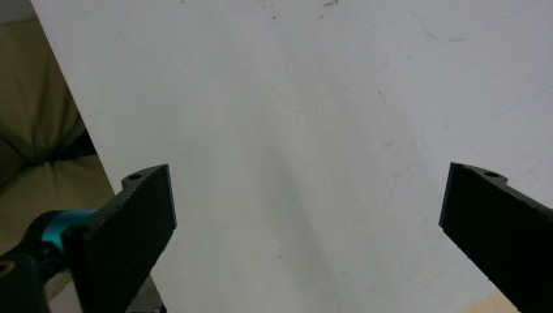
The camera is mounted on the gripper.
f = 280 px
Q: Estimate how far from the lens the spot at (201,77) is. In inches, please. Round it. Leave out the unit.
A: 10
Q: Which is closest to the camera between the spot at (74,171) and the spot at (385,78)?
A: spot at (385,78)
Q: In this picture, how far from the camera is the spot at (360,294)? In inches, please. Round it. Leave out the unit.
A: 9
Q: Which sits in front relative to the camera, the spot at (104,211) or the spot at (208,120)?
A: spot at (104,211)
Q: What's the depth to the spot at (145,48)? In inches, please. Round it. Leave out the unit.
A: 10
Q: Please compute the straight-line distance between the spot at (104,211) and the spot at (385,78). In inches, please. Round it. Leave out the unit.
A: 9
Q: Measure the straight-line distance from the spot at (74,171) to the spot at (208,120). In inches, please. Round it. Leave out the unit.
A: 10
